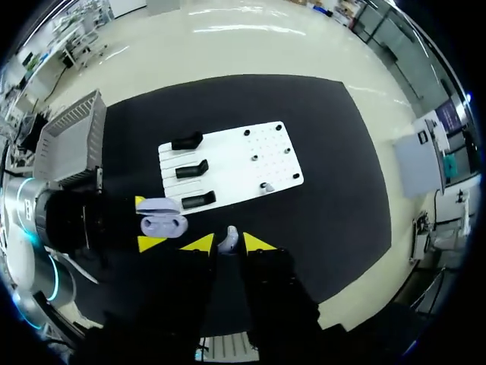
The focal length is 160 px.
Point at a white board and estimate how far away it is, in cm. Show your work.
Pixel: (235, 176)
Opposite edges: (221, 130), (238, 202)
Span in pixels = sqrt((238 - 221)**2 + (202 - 130)**2) = 74 px
True span ~ 16.0 cm
Distance from the camera = focal length * true span / span in pixels = 160 * 16.0 / 74 = 34.6 cm
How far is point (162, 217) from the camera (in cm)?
15.4
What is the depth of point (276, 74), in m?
0.415
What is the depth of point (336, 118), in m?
0.399
